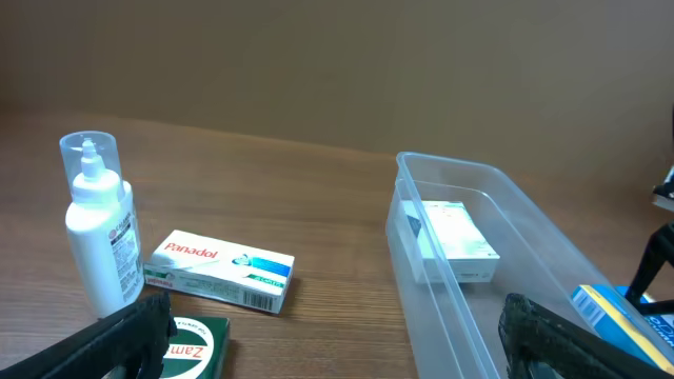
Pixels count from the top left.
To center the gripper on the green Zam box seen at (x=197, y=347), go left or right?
left

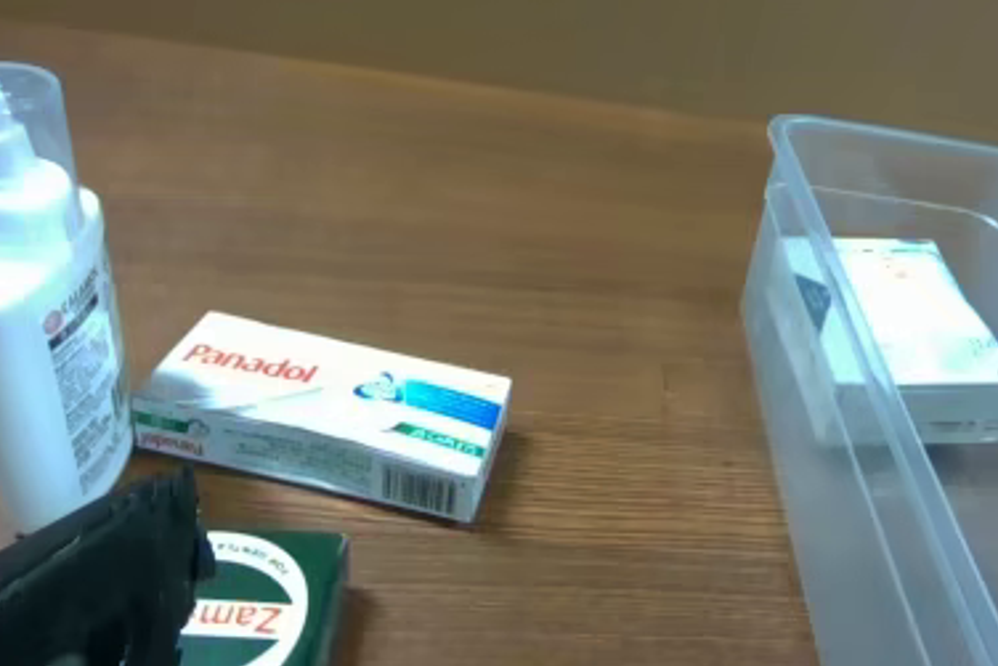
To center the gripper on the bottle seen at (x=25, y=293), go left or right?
left

